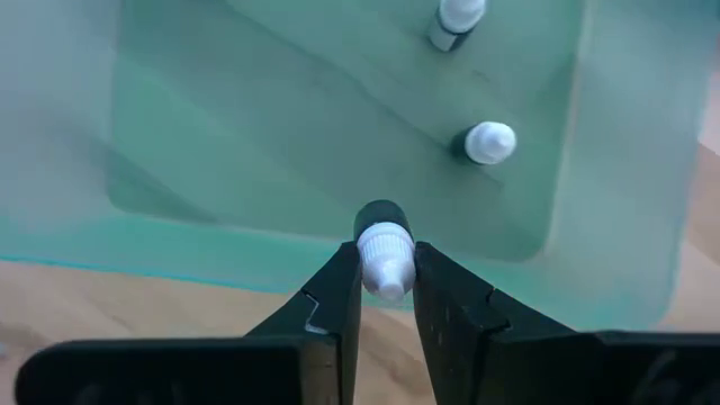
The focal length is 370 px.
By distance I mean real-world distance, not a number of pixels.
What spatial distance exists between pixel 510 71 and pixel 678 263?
0.134 meters

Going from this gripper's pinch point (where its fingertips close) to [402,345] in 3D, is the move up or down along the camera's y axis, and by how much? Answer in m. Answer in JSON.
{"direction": "down", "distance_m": 0.060}

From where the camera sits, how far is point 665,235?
18.8 cm

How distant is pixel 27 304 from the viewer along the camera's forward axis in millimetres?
199

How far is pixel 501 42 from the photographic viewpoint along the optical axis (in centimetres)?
18.3

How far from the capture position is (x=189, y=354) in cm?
3.4

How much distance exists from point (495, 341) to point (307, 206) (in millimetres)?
143

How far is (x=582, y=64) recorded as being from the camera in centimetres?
18.2

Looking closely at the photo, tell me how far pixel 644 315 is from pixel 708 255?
1.75 inches

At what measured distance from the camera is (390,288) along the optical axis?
0.094m

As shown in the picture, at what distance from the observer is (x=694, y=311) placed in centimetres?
19.1

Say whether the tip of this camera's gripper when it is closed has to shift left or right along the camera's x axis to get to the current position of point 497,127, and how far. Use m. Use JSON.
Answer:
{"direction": "right", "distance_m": 0.046}

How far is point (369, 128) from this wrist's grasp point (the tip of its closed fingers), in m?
0.096

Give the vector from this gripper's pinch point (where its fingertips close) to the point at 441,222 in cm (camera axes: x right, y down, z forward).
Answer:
(3.3, -0.7, 8.1)

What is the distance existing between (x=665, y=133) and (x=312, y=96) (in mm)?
180

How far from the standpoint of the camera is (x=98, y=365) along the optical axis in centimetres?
3.4

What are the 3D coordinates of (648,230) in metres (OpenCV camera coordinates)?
(0.150, 0.016, 0.188)

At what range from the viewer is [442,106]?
0.186m

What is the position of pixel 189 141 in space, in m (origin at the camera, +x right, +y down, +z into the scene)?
(-0.088, -0.031, 0.191)

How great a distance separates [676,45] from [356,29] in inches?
6.29

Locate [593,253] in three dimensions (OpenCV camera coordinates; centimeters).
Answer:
(12.2, 2.8, 18.9)

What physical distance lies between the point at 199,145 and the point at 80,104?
0.221 feet
